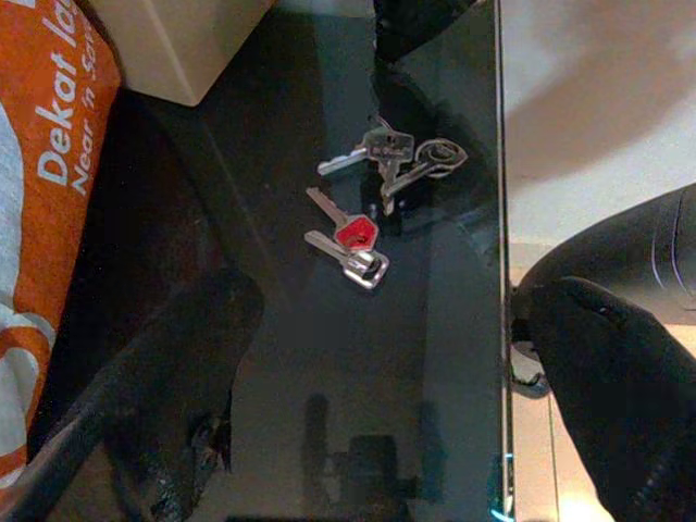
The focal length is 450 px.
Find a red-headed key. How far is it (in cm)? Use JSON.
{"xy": [356, 233], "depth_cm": 23.4}
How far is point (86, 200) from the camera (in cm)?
22.6
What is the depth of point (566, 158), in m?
0.644
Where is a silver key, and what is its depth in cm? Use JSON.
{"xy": [365, 266], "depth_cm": 22.7}
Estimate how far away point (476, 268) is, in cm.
23.1
